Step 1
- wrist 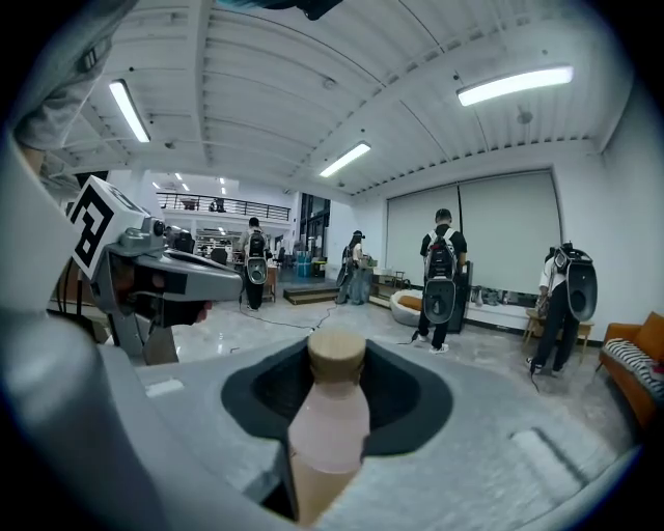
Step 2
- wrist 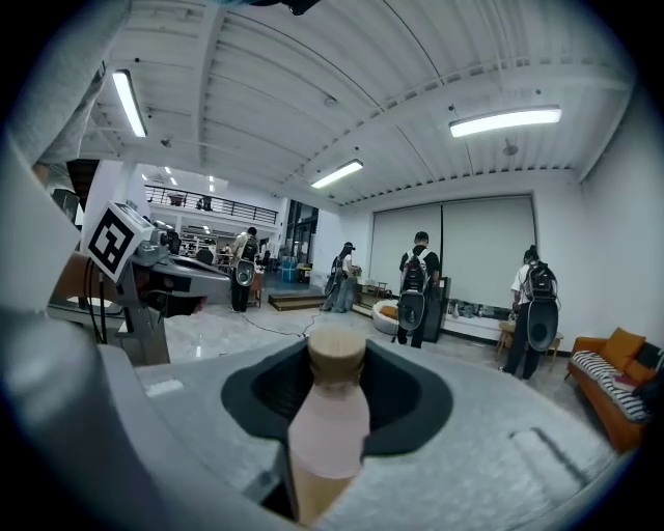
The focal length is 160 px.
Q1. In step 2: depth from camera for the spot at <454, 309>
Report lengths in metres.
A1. 2.46 m

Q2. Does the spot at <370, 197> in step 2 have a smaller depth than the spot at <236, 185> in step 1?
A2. Yes

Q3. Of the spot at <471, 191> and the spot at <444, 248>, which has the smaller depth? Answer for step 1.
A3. The spot at <444, 248>

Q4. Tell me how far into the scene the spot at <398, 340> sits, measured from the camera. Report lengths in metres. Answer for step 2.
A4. 2.08 m

